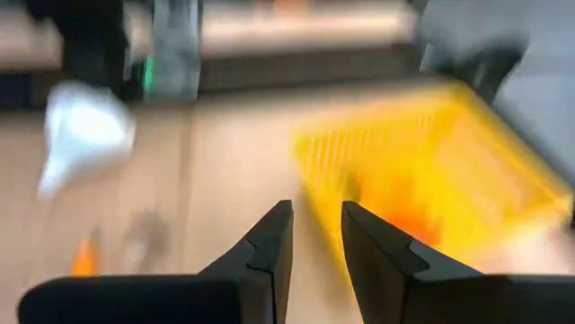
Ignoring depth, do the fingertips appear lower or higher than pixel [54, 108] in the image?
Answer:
Lower
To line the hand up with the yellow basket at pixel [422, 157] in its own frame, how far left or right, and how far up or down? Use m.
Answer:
Right: 0.112 meters, down: 0.033 meters
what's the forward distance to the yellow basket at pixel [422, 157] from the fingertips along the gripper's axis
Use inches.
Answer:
Roughly 6.2 inches
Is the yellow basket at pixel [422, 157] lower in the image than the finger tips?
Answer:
No
